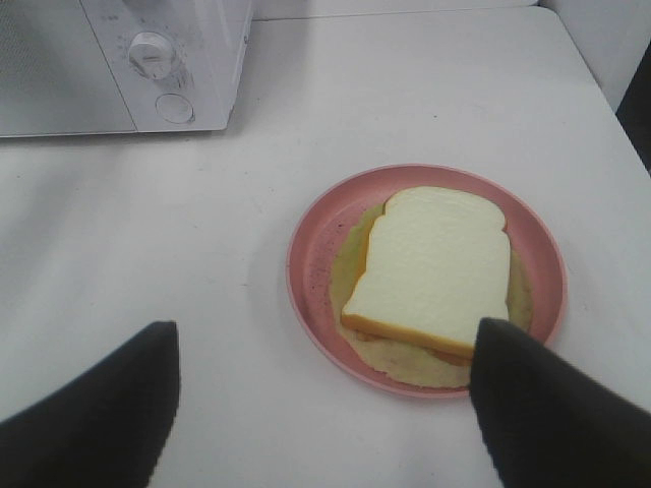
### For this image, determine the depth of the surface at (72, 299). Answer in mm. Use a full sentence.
From the viewpoint of this photo, the surface at (72, 299) is 418 mm away.

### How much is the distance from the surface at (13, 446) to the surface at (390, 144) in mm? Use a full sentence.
Going straight from the surface at (13, 446) to the surface at (390, 144) covers 475 mm.

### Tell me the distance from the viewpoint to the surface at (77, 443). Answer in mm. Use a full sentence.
The range from the camera to the surface at (77, 443) is 73 mm.

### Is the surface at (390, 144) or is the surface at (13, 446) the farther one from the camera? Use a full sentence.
Given the surface at (390, 144) and the surface at (13, 446), the farther one from the lens is the surface at (390, 144).

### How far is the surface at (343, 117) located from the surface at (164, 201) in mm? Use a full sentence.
The surface at (164, 201) lies at a distance from the surface at (343, 117) of about 208 mm.

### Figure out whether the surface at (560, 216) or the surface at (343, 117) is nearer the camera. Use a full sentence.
Measured from the camera, the closer of the surface at (343, 117) and the surface at (560, 216) is the surface at (560, 216).

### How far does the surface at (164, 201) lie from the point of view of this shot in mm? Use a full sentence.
The surface at (164, 201) has a depth from the camera of 483 mm.

